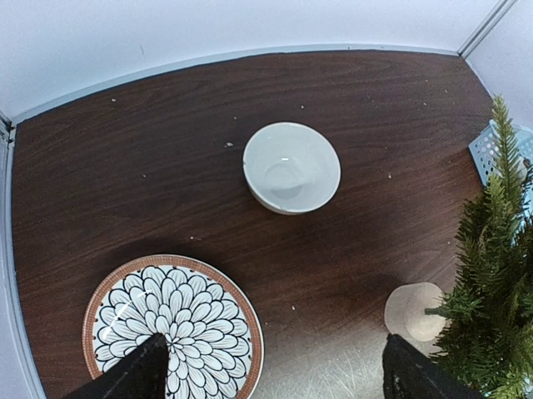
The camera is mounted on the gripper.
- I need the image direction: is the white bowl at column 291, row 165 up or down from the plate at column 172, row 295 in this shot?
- Up
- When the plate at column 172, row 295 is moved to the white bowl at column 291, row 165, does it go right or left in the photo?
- Right
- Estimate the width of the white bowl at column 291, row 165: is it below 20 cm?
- Yes
